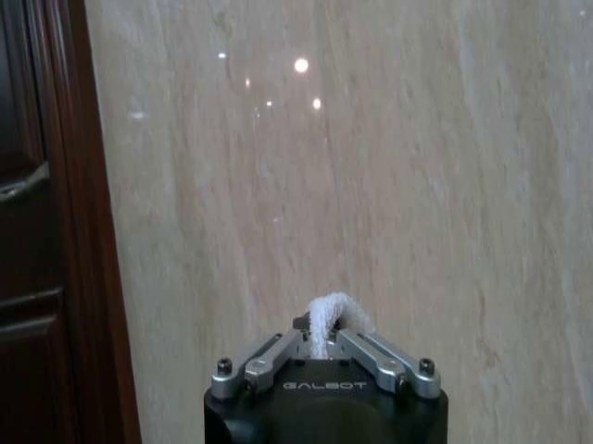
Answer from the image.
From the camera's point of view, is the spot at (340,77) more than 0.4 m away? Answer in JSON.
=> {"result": false}
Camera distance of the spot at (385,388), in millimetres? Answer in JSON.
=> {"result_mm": 126}
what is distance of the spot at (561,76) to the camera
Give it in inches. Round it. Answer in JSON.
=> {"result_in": 10}
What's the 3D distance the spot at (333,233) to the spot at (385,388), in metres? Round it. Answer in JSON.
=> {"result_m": 0.16}
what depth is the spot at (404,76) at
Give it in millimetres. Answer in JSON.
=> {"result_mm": 271}
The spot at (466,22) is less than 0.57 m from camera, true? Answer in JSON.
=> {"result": true}
